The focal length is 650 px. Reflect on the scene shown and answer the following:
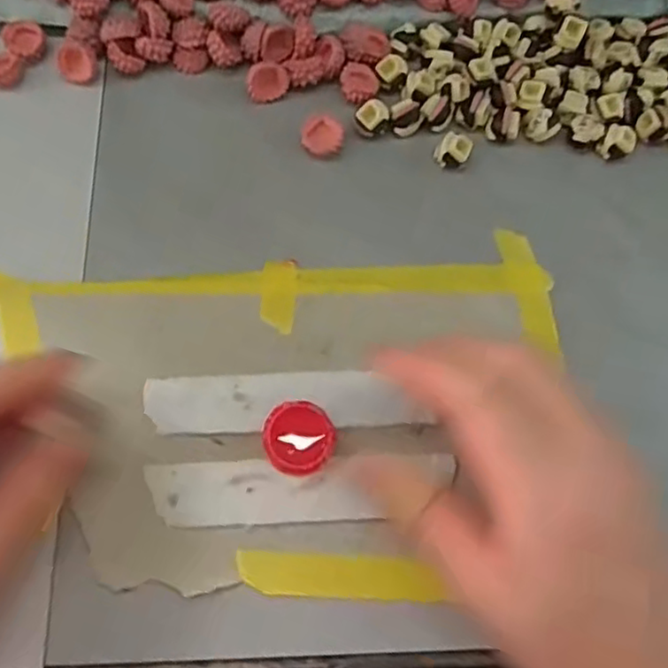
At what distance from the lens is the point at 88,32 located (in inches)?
11.96

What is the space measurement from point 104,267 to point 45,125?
86 millimetres

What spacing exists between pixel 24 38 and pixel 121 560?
0.254 metres

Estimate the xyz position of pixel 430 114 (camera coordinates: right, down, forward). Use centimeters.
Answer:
(4.7, -10.7, 31.3)

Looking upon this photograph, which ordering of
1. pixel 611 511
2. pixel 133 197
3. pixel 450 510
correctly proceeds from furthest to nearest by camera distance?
pixel 133 197 > pixel 450 510 > pixel 611 511

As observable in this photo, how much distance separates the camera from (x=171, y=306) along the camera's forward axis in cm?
27.9

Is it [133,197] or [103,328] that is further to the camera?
[133,197]

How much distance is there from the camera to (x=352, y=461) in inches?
10.38

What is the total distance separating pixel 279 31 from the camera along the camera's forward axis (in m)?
0.315

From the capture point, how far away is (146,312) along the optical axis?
27.7cm

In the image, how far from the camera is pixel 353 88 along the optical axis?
319 millimetres

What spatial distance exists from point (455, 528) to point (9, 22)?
0.310 metres

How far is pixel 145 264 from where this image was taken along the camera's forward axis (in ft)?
0.937

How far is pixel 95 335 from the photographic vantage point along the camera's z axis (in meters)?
0.269

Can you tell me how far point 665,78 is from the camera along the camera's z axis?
0.331 metres

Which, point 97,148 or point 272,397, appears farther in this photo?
point 97,148

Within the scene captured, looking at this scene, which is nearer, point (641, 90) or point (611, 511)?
point (611, 511)

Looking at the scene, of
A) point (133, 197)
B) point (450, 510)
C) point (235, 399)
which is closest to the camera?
point (450, 510)

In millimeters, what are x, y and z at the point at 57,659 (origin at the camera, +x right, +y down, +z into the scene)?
(-100, 117, 234)

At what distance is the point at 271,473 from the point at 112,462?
0.062 m

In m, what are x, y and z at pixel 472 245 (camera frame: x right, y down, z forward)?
(0.064, -0.042, 0.305)

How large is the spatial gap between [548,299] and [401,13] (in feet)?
0.547
